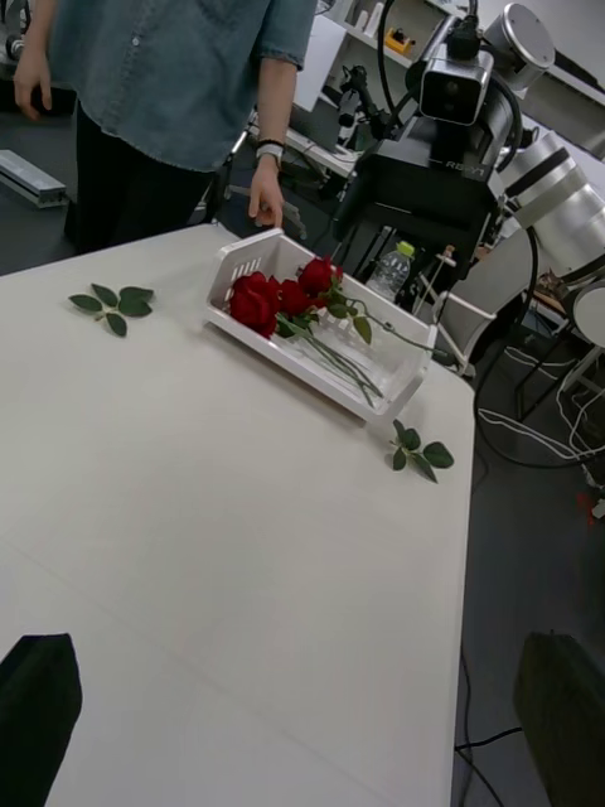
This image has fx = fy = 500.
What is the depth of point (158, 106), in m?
1.07
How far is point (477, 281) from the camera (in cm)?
206.4
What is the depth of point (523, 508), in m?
2.31
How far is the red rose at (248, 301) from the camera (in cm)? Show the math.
Physical size: about 7.8 cm
Edges: (230, 298), (278, 308)
Apparent size = sqrt((278 - 230)^2 + (308 - 298)^2) = 49 px
Distance from the camera = focal length * physical size / apparent size = 500 * 7.8 / 49 = 79.6 cm
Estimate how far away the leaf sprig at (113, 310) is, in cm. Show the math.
Physical size: about 10.4 cm
Edges: (78, 308), (150, 313)
Apparent size = sqrt((150 - 78)^2 + (313 - 308)^2) = 72 px
Distance from the camera = focal length * physical size / apparent size = 500 * 10.4 / 72 = 72.2 cm
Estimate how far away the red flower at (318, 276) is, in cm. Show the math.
Physical size: about 6.7 cm
Edges: (305, 291), (330, 265)
Apparent size = sqrt((330 - 305)^2 + (291 - 265)^2) = 36 px
Distance from the camera = focal length * physical size / apparent size = 500 * 6.7 / 36 = 93.1 cm
